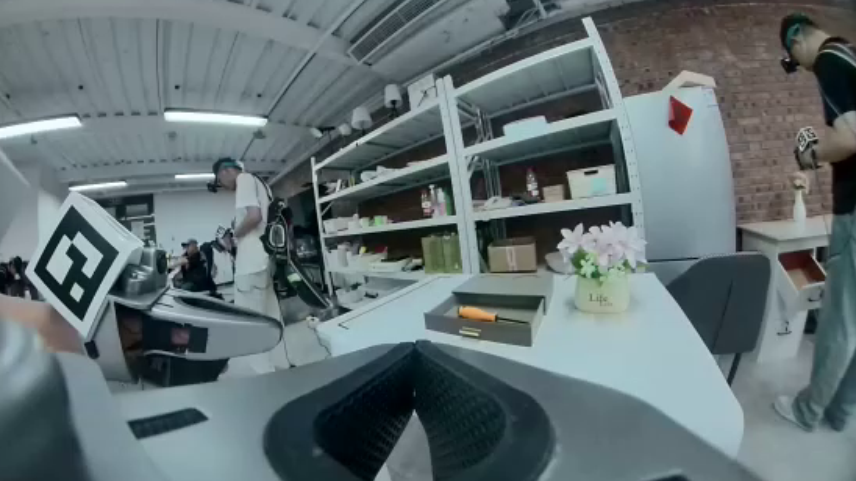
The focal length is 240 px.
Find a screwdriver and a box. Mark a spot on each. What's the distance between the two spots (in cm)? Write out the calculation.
Screwdriver: pixel (477, 313), depth ≈ 50.4 cm
Box: pixel (514, 253), depth ≈ 134.7 cm
Difference across the image ≈ 46.4 cm
Depth difference = 134.7 - 50.4 = 84.3 cm
Straight-line distance = √(difference across the image² + depth difference²) = √(46.4² + 84.3²) = 96.2 cm
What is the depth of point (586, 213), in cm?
153.1
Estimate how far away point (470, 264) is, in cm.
153.6
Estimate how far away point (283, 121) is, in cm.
333.2
